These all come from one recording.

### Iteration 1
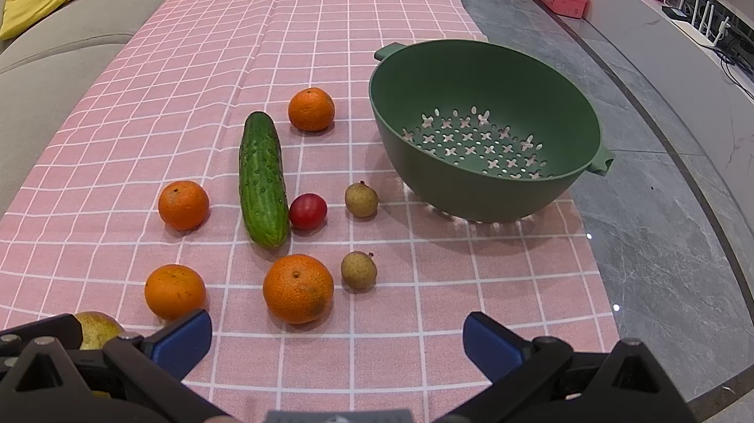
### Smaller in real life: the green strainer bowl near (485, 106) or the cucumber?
The cucumber

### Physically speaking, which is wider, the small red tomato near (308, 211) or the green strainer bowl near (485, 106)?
The green strainer bowl

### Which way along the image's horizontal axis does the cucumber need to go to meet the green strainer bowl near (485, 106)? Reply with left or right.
Right


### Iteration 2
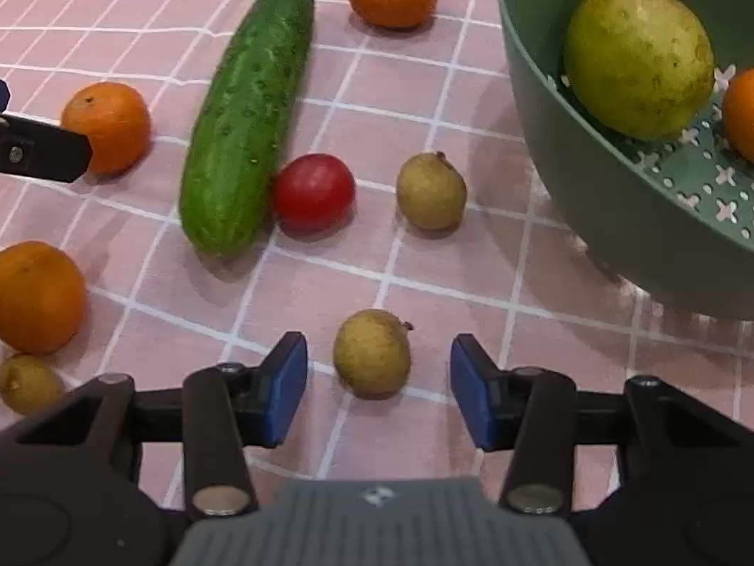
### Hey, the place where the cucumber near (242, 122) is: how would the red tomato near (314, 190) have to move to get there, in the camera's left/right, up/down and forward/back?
Left: 27 millimeters, up: 26 millimeters, forward: 1 millimeter

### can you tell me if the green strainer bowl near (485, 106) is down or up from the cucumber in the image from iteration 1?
Up


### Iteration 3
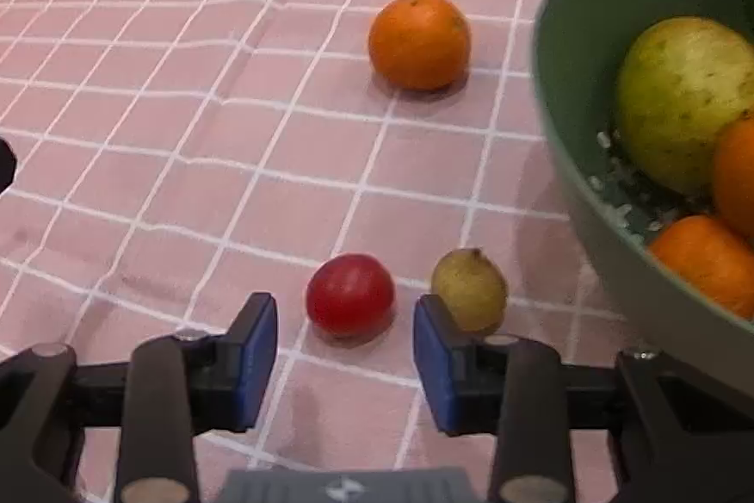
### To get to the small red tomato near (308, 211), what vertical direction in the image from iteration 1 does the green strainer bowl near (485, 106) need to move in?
Down

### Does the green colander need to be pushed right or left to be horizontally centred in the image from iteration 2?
Left

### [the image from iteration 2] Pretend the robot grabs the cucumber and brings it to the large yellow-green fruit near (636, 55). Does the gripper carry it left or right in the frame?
Right

